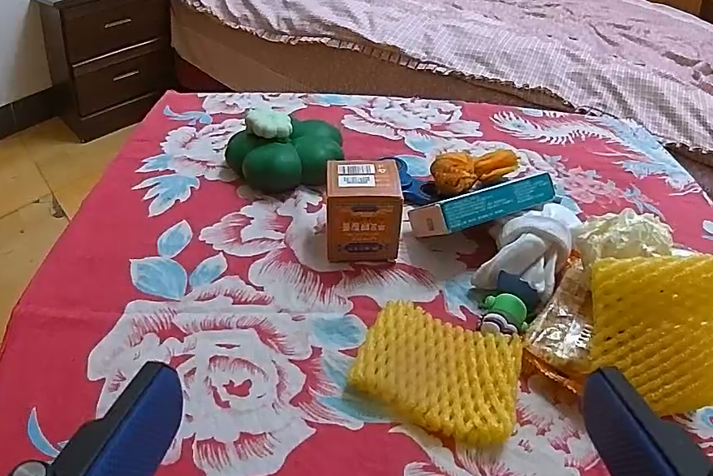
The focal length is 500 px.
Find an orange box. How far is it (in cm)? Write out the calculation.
Pixel: (363, 214)
Opposite edges: (363, 160), (365, 263)
Span in pixels = √((365 - 363)² + (263 - 160)²) = 103 px
Actual span ≈ 6.4 cm
Depth = focal length · actual span / span in pixels = 500 · 6.4 / 103 = 31.1 cm
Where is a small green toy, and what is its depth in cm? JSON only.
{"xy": [505, 311], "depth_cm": 26.3}
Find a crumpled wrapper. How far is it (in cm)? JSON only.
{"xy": [558, 339], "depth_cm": 25.0}
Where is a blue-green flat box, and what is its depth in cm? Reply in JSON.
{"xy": [481, 205], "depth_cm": 30.3}
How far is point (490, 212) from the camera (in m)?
0.31
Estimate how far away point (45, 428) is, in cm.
19.2
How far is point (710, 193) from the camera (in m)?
0.70
